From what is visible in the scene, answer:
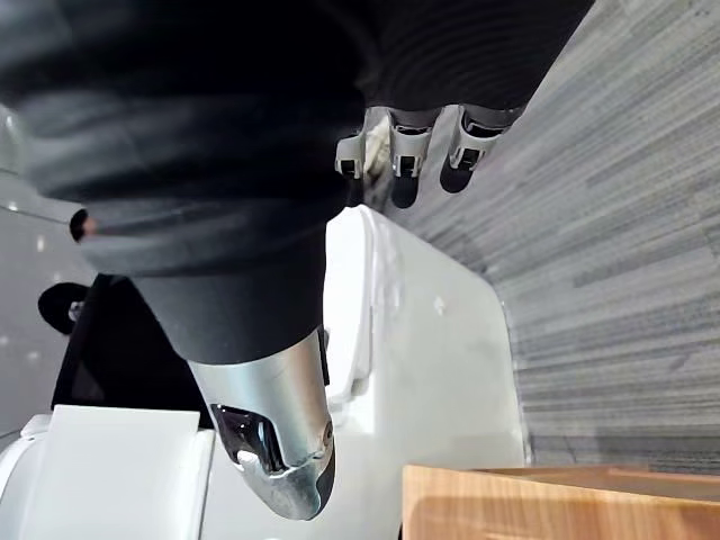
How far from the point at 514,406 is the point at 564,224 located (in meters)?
0.412

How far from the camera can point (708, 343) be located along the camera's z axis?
0.507 meters

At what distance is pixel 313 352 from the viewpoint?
0.069 metres

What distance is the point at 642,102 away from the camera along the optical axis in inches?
25.98

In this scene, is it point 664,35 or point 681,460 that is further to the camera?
point 664,35

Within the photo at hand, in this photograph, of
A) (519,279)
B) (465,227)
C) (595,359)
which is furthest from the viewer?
(465,227)

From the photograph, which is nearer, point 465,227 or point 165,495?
point 165,495

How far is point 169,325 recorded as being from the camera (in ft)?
0.216

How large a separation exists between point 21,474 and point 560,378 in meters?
0.829

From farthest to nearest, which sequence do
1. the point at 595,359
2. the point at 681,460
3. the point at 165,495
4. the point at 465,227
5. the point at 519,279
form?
1. the point at 465,227
2. the point at 519,279
3. the point at 595,359
4. the point at 681,460
5. the point at 165,495

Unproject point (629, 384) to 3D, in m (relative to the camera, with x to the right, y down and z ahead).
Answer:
(0.487, 0.181, 0.587)

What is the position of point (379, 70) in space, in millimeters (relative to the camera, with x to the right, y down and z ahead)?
(6, -40, 65)

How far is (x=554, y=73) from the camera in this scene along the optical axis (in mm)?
859

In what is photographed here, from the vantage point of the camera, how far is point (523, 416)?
2.410 feet

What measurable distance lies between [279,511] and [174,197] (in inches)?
3.60

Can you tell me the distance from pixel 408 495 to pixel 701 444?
441 mm

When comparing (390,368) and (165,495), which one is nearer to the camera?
(165,495)

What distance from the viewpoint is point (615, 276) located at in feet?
2.099

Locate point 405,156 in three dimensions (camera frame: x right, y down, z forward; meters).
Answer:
(0.027, -0.058, 0.160)

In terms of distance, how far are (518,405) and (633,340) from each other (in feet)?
0.847

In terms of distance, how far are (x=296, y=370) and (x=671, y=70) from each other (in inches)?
36.65

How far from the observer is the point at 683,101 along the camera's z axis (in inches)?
23.59

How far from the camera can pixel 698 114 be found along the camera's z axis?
575 millimetres
